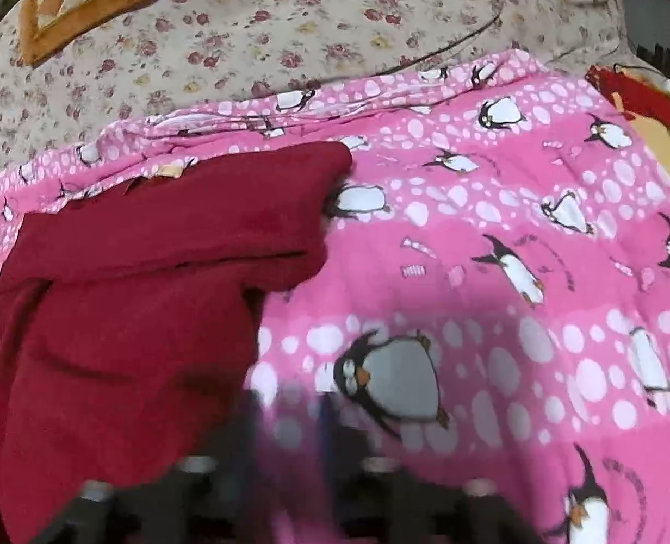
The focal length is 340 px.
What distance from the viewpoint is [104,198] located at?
1.143ft

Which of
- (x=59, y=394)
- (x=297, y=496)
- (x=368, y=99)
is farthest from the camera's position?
(x=368, y=99)

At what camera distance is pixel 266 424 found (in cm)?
13.9

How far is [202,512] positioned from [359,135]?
1.251 feet

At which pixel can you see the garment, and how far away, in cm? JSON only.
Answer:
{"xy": [122, 335], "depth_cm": 16.7}

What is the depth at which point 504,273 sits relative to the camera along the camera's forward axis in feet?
0.561

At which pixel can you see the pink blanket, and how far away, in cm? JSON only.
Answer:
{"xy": [515, 296], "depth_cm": 15.7}

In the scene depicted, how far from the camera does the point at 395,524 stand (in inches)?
2.35

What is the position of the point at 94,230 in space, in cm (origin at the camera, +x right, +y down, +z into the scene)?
(-22.4, -4.8, 25.6)

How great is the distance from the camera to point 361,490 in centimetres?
7.0

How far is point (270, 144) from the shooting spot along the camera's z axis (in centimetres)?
37.8

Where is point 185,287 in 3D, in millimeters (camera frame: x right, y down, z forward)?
(-89, 8, 185)

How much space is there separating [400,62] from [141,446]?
1.532ft

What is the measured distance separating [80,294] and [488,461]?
0.296 meters

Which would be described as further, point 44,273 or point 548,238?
point 44,273

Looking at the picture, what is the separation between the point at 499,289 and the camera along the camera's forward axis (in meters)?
0.162

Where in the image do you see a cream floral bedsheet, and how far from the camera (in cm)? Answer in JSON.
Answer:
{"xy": [297, 31], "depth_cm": 37.3}

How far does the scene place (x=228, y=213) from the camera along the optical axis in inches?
8.33

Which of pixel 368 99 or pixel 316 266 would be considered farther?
pixel 368 99

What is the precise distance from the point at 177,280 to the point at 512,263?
20.8 centimetres
